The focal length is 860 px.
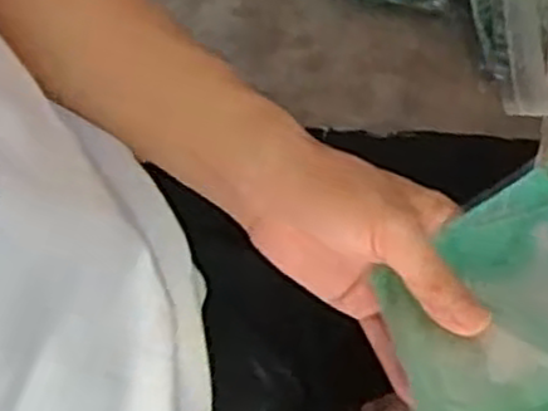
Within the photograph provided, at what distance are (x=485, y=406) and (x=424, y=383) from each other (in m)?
0.03

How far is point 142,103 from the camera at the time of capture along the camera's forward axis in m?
0.44

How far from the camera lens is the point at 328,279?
446 millimetres

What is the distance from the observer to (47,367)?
0.42 metres

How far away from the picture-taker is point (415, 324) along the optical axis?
1.337 ft

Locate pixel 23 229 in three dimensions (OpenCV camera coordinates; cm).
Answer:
(-9.6, 0.8, 37.4)

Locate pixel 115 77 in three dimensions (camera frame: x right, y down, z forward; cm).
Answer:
(-7.5, -6.4, 44.3)

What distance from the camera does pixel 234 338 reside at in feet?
1.81

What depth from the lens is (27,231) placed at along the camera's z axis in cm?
37.7

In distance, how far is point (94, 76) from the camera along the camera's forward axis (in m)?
0.45

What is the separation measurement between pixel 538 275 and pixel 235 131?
0.16 m

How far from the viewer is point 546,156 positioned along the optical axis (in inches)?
16.79

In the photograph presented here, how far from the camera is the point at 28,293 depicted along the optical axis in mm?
388

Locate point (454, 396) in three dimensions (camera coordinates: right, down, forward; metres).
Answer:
(0.079, 0.084, 0.379)
